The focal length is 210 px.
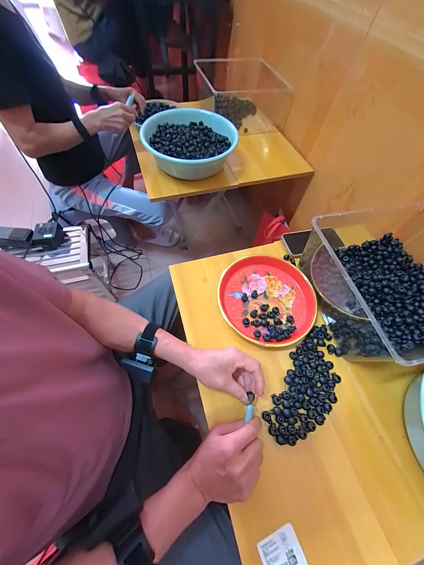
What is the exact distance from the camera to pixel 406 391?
0.40m

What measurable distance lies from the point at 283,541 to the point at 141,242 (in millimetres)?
1082

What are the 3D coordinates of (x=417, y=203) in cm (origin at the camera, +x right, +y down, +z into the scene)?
(44.2, -16.9, 45.0)

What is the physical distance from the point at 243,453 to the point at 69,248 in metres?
0.75

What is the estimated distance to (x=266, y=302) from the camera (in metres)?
0.48

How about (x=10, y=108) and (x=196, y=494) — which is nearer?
(x=196, y=494)

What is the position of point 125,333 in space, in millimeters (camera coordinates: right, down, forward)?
(-153, 91, 368)

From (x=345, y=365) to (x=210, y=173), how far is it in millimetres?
594

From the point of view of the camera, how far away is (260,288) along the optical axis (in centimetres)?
49.6

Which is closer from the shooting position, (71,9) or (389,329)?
(389,329)

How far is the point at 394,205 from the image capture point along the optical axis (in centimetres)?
48.3

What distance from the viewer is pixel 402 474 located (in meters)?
0.34

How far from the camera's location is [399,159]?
18.41 inches

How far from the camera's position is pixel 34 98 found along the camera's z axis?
0.53 m

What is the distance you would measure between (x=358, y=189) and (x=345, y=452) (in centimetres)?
62.1

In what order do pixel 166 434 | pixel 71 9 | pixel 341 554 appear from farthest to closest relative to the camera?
1. pixel 71 9
2. pixel 166 434
3. pixel 341 554

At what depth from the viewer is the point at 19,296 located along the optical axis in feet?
0.77

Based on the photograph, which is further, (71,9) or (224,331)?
(71,9)

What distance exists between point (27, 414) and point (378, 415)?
52.6 cm

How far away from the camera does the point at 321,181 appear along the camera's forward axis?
2.280ft

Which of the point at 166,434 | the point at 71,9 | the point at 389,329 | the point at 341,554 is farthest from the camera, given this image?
the point at 71,9

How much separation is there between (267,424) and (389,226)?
52.6cm

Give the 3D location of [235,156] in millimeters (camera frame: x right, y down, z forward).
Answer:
(84, -444, 736)
